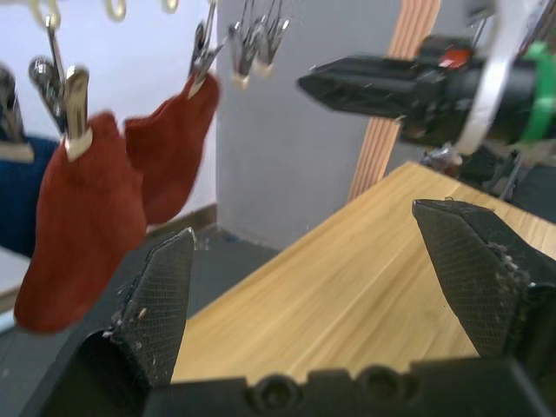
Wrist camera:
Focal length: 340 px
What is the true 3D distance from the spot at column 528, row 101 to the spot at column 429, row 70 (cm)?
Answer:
approximately 5.6 cm
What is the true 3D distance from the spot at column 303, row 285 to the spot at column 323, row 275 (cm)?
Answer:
approximately 2.7 cm
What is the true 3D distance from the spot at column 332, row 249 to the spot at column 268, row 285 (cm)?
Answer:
approximately 9.4 cm
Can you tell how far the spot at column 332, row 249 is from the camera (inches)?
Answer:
approximately 15.8 in
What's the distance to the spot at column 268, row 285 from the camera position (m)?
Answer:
approximately 0.350 m
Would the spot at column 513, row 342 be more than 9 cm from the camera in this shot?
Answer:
nope
